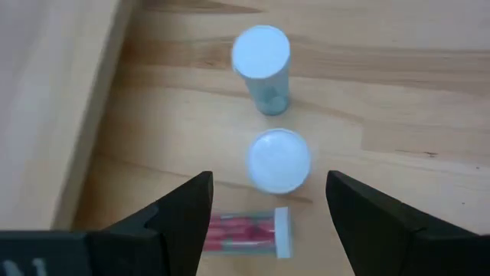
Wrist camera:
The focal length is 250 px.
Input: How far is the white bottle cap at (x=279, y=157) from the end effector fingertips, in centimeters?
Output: 1.4 cm
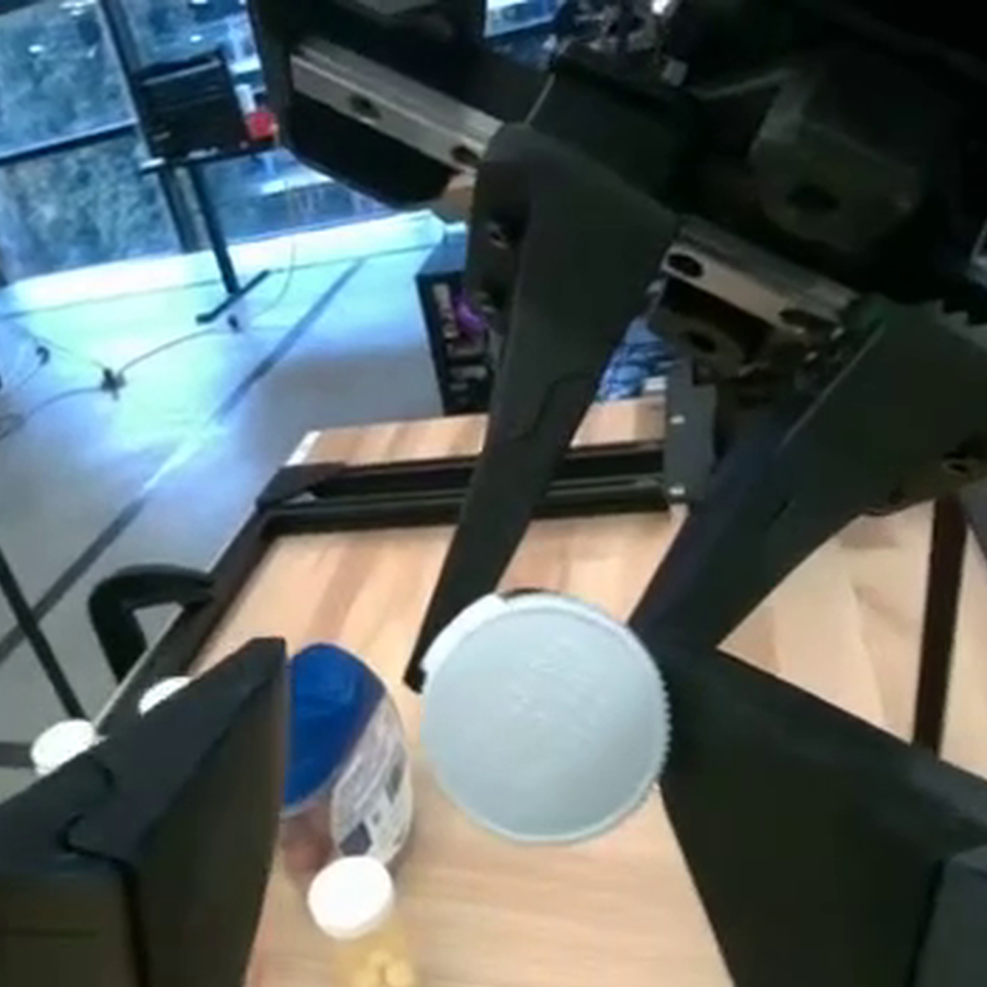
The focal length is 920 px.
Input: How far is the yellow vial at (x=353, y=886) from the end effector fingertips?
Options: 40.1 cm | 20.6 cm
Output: 20.6 cm
